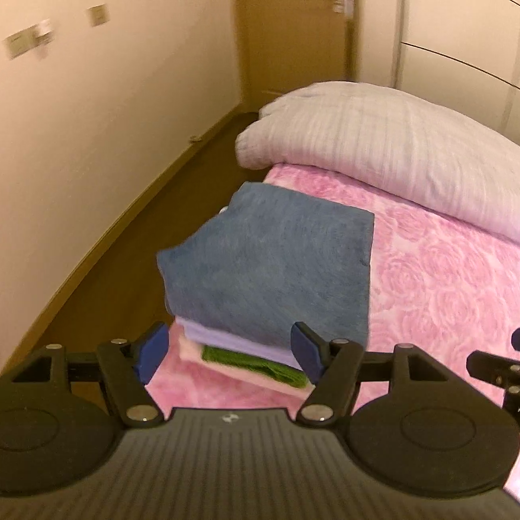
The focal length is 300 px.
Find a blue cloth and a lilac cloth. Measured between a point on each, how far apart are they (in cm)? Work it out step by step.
Blue cloth: at (285, 257), depth ≈ 39.5 cm
Lilac cloth: at (196, 333), depth ≈ 40.0 cm
Gap across the image ≈ 15.7 cm
Depth gap = 40.0 − 39.5 = 0.5 cm
Total distance = √(gap across the image² + depth gap²) = √(15.7² + 0.5²) = 15.7 cm
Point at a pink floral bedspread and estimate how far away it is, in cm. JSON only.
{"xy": [452, 289], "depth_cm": 53.6}
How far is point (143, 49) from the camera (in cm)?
118.2
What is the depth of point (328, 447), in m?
0.051
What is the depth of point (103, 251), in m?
1.439
